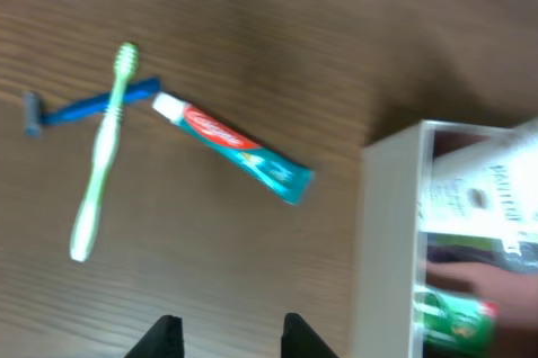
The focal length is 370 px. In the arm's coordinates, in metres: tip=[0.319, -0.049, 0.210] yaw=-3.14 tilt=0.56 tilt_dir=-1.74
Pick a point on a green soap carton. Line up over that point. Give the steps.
Green soap carton: pixel (453, 315)
Where the gripper would land: (193, 267)
Gap right in the picture ≈ 0.215 m
Gap up in the picture ≈ -0.037 m
Picture right, in the arm's axes = (cos(yaw), sin(yaw)) = (cos(-3.14), sin(-3.14)) = (-1.000, -0.002)
Picture up, in the arm's axes = (-sin(yaw), cos(yaw)) = (0.002, -1.000)
Move = gap right · picture right + gap up · picture up = 0.215 · (-1.000, -0.002) + (-0.037) · (0.002, -1.000) = (-0.215, 0.037) m
New position = tip + move = (0.319, -0.049) + (-0.215, 0.037) = (0.104, -0.012) m
Distance to move = √((-0.215)² + 0.037²) = 0.218 m
Lined up to begin with (within 0.02 m)? 0.218 ≥ 0.02, so no
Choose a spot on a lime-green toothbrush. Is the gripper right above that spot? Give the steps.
Lime-green toothbrush: pixel (125, 62)
Where the gripper would land: (193, 267)
Gap right in the picture ≈ -0.062 m
Gap up in the picture ≈ 0.179 m
Picture right, in the arm's axes = (cos(yaw), sin(yaw)) = (cos(-3.14), sin(-3.14)) = (-1.000, -0.002)
Picture up, in the arm's axes = (-sin(yaw), cos(yaw)) = (0.002, -1.000)
Move = gap right · picture right + gap up · picture up = -0.062 · (-1.000, -0.002) + 0.179 · (0.002, -1.000) = (0.062, -0.179) m
New position = tip + move = (0.319, -0.049) + (0.062, -0.179) = (0.381, -0.228) m
Distance to move = √(0.062² + (-0.179)²) = 0.189 m
Lined up (within 0.02 m)? 0.189 ≥ 0.02, so no
